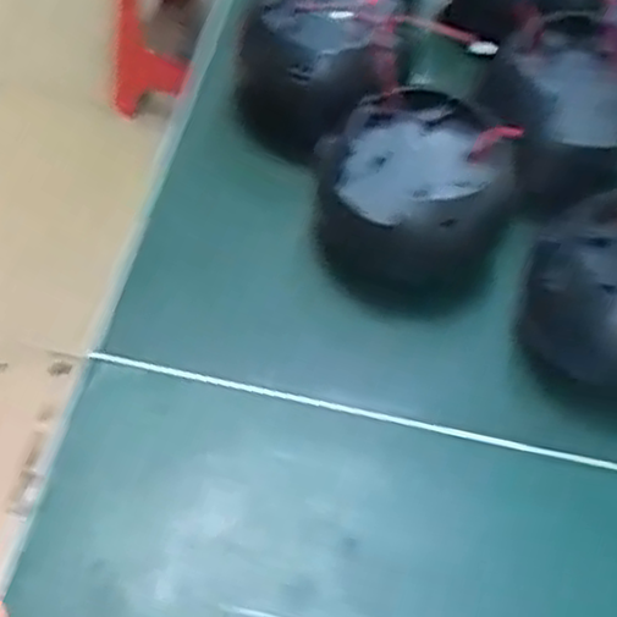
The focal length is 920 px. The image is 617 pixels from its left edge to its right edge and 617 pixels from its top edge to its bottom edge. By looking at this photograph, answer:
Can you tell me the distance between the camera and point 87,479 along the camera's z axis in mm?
571

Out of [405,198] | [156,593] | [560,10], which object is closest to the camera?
[156,593]

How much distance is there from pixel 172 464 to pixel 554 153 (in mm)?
327

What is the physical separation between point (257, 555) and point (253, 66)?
0.356 meters

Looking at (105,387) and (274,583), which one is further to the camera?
(105,387)

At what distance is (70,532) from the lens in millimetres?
541

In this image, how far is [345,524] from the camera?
0.553 metres

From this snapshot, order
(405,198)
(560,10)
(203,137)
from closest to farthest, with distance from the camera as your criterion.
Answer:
(405,198) < (560,10) < (203,137)

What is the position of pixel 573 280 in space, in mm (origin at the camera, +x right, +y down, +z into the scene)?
(162, -17, 566)

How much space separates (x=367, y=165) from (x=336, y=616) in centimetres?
29.2

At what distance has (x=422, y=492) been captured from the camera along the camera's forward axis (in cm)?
56.2

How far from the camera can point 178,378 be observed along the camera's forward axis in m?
0.600

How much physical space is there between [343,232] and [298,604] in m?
0.241

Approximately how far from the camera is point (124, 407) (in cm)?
60.1

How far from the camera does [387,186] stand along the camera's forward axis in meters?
0.602

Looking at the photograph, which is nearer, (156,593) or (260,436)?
(156,593)

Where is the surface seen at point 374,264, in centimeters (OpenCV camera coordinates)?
(4.3, -2.8, 60.9)

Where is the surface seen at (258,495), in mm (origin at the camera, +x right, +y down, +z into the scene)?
(-31, 116, 563)

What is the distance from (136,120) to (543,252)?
1332 mm

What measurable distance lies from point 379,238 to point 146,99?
1245mm

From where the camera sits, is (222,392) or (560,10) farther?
(560,10)

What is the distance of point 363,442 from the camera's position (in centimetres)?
58.2

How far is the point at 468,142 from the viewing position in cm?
60.9
